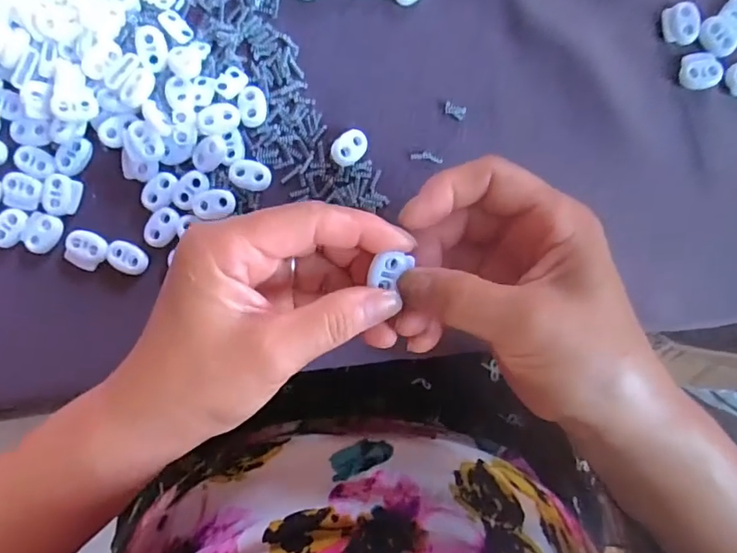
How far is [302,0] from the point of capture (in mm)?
291

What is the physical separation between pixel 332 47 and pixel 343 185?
77 mm

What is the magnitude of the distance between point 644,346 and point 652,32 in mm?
195

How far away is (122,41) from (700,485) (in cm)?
34.8

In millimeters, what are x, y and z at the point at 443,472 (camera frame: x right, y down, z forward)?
(40, 105, 273)

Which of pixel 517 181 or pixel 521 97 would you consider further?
pixel 521 97

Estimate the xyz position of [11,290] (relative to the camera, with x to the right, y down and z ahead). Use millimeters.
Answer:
(-198, 8, 291)

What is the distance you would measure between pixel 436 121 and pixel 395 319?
0.124m

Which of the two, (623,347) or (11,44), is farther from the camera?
(11,44)

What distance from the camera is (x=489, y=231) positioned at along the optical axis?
0.230 metres

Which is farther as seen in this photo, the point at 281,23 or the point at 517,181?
the point at 281,23

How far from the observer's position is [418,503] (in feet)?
0.792

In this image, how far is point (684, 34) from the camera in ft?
0.928

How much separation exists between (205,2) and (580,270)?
0.812 ft

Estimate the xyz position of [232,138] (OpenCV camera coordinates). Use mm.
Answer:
(-74, -75, 284)

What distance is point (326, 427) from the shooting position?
333 mm

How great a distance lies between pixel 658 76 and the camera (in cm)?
29.1

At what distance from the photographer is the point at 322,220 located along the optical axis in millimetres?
202

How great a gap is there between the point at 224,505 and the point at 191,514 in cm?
2.3

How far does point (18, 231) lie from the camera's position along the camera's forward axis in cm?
28.5

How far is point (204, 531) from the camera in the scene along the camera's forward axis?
0.258 m
